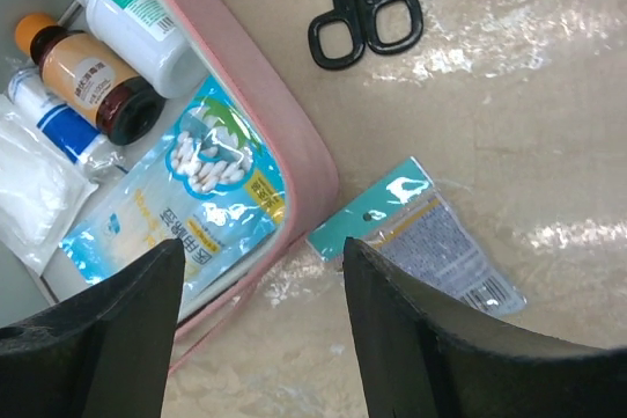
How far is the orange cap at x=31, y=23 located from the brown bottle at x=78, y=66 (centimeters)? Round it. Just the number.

5

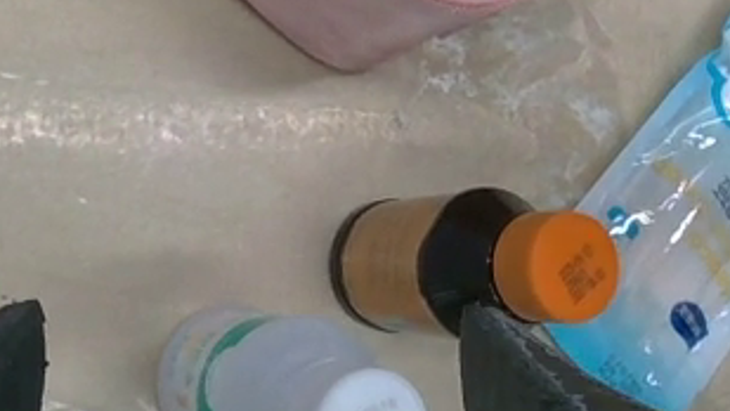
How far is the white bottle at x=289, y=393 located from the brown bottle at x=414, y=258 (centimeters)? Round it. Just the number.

7

